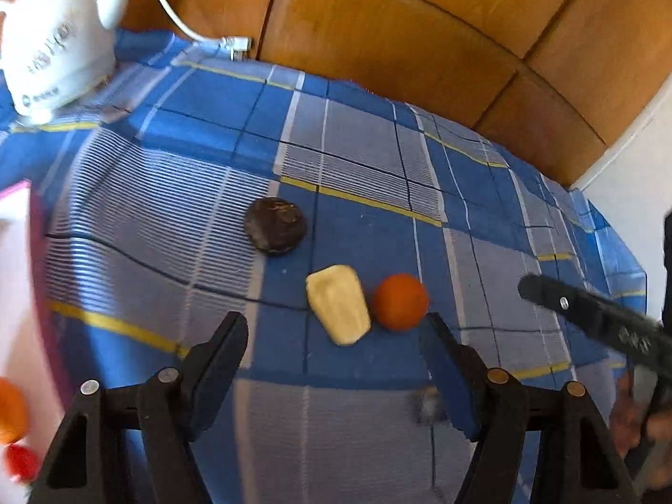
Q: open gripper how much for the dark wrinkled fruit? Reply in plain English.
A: For the dark wrinkled fruit, the width is 4.1 cm.
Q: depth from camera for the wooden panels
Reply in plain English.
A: The wooden panels lies at roughly 31.4 cm from the camera.
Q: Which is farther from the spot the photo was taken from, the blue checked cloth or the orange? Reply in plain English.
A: Measured from the camera, the farther of the blue checked cloth and the orange is the blue checked cloth.
